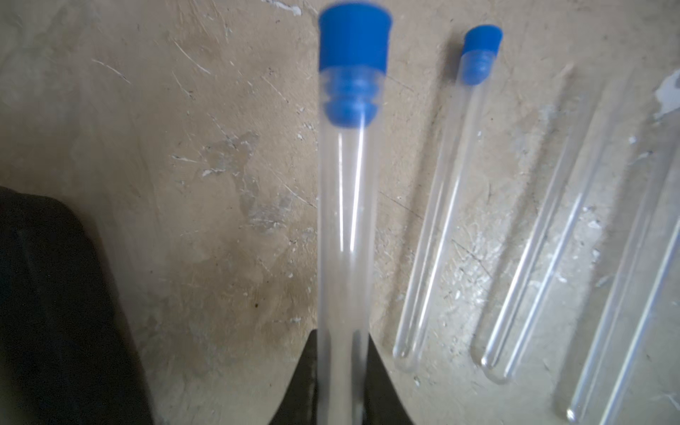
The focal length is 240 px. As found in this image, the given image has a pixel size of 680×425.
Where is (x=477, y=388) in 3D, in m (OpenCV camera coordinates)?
(0.074, 0.089, 0.127)

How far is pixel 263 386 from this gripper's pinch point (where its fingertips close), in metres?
0.07

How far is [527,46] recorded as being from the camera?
0.400 ft

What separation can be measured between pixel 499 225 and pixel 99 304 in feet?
0.71

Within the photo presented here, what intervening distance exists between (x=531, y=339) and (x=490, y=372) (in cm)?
2.6

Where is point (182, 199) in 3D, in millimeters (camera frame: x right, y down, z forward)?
(-89, -5, 136)

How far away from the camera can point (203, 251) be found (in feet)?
0.45

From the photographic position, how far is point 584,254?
0.400 feet

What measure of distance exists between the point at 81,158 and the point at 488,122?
23.0 centimetres

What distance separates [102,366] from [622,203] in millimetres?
273

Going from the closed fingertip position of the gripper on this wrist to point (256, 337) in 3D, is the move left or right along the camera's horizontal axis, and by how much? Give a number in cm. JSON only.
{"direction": "left", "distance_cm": 4.6}

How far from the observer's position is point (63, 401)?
0.10 meters

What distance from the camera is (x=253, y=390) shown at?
135 mm

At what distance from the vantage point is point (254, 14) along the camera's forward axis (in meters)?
0.13

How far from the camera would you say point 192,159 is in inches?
5.33

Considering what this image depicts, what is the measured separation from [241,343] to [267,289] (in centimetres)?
3.3

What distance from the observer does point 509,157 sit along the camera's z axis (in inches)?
4.86

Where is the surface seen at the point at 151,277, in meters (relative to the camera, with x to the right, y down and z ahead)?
(-0.109, 0.037, 0.138)

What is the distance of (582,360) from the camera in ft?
0.40

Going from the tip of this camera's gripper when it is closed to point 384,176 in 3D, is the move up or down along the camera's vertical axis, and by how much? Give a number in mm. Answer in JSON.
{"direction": "up", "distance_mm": 67}

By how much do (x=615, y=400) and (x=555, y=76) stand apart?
15.9cm

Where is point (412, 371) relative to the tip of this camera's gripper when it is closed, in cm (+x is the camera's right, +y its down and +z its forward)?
(4.0, 3.1, 3.4)
